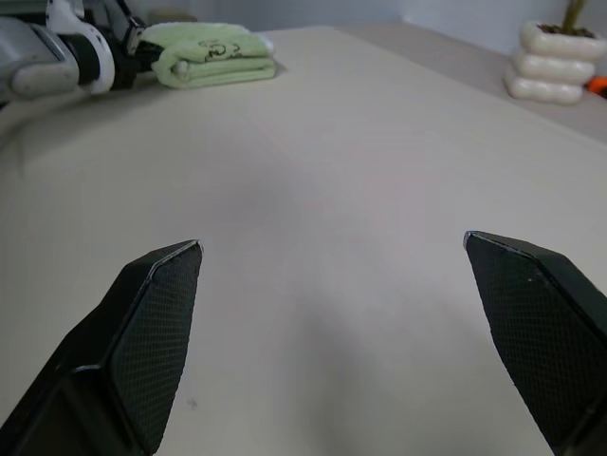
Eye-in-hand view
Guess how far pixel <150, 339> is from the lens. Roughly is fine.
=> 3 inches
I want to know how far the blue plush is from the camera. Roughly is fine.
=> I'd need a view that shows the blue plush, and this one doesn't.
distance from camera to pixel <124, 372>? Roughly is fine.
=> 2 inches
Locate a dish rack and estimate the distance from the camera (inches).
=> No dish rack in view, so I can't say.
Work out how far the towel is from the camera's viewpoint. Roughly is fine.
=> 18 inches
